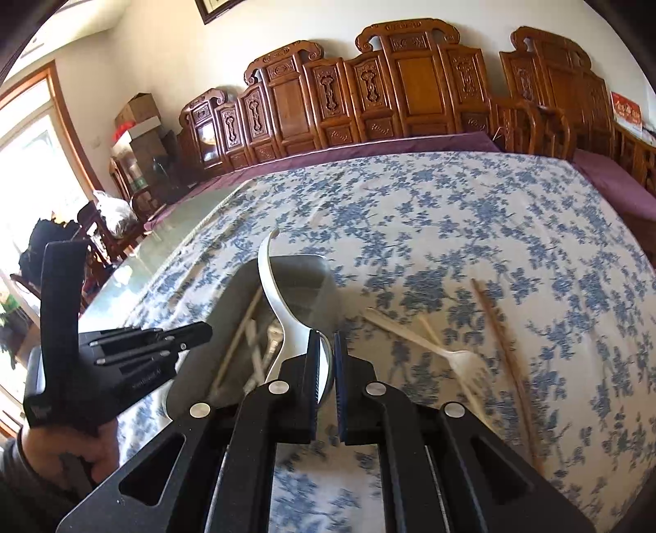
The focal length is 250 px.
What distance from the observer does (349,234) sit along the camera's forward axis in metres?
0.368

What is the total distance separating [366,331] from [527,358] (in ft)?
0.535

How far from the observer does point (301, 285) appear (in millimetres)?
308

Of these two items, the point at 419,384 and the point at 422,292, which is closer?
the point at 419,384

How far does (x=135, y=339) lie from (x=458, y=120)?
1.327 m

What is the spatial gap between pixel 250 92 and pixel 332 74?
1.748 ft

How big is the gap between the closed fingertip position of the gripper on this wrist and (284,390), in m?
0.056

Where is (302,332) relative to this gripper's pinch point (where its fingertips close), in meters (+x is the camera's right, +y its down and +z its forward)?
(-0.017, 0.000, 0.034)

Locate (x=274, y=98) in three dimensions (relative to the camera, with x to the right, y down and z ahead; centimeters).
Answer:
(-29.4, -101.8, 116.1)

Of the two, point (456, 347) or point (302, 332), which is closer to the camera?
point (302, 332)

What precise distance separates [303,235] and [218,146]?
1527 millimetres

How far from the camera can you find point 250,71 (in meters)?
1.075

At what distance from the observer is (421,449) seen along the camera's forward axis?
5.1 cm

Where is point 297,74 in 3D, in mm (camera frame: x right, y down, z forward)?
(-154, -1095, 1033)

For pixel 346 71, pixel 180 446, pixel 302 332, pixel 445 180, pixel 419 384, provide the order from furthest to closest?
pixel 346 71 > pixel 445 180 > pixel 419 384 > pixel 302 332 > pixel 180 446

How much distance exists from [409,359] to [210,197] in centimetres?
83.7

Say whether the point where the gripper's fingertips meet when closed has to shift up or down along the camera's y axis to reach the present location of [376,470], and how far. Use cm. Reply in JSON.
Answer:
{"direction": "down", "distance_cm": 11.0}

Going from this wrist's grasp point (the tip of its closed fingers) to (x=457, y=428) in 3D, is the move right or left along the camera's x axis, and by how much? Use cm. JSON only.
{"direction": "right", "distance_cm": 3.7}

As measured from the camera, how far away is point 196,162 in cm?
160.0

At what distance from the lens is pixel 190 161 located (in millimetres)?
1612

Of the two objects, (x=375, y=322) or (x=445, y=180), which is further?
(x=445, y=180)

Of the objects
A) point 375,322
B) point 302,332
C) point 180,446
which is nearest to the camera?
point 180,446

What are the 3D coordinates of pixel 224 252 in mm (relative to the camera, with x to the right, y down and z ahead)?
(-195, -47, 455)

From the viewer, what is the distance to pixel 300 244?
0.389 m

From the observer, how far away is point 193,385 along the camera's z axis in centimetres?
21.6

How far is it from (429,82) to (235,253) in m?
1.159

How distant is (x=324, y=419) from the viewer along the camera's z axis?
191 millimetres
